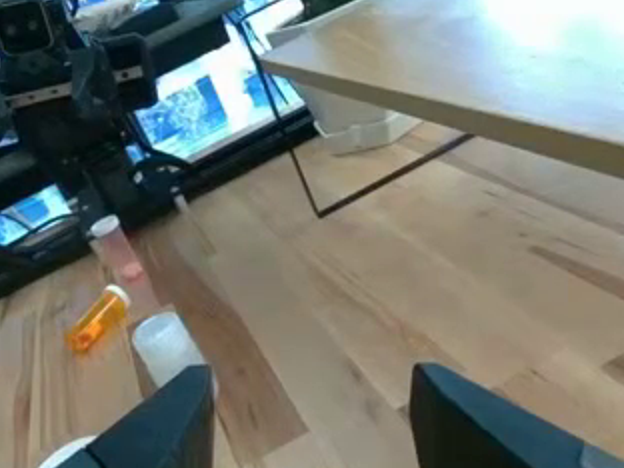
Note to self: check how much farther the spot at <271, 421> is from the camera than the spot at <525, 83>. 0.111 meters
Is the spot at <271, 433> nearer the camera than the spot at <5, 279>, or is it the reverse? the spot at <271, 433>
the camera and the spot at <111, 399> less than 0.8 meters apart? Return a boolean. true
how far away is the spot at <271, 421> from the spot at <383, 167> 0.319 meters
What is the distance between the camera and the spot at <345, 287>? 0.463 meters
depth from camera for the spot at <383, 167> 0.623 meters
